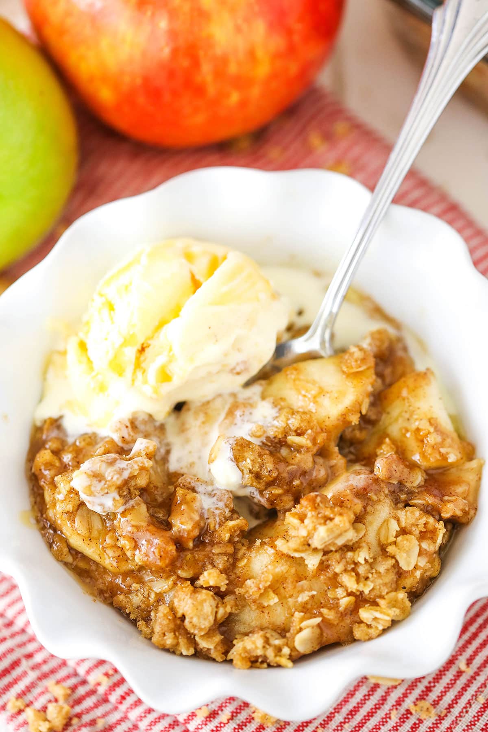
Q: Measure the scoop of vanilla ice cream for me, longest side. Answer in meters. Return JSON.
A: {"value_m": 0.060}
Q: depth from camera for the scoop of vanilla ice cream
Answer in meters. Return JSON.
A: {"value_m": 0.249}
